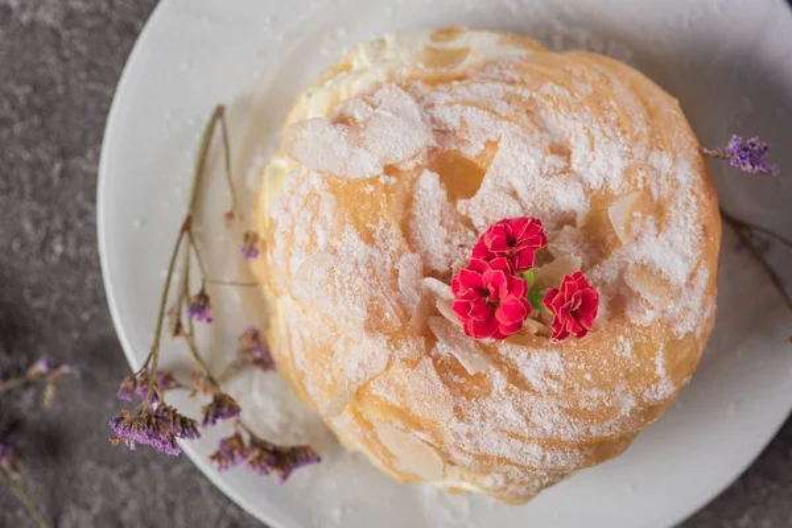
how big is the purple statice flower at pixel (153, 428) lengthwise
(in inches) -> approx. 0.8 inches
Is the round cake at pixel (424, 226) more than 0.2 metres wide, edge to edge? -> no
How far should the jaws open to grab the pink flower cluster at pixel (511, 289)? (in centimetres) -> approx. 2.7 centimetres
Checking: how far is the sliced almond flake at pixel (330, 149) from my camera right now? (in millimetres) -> approx. 240 millimetres
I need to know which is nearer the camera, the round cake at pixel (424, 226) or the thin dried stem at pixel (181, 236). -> the round cake
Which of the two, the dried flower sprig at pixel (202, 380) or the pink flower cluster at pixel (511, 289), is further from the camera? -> the dried flower sprig
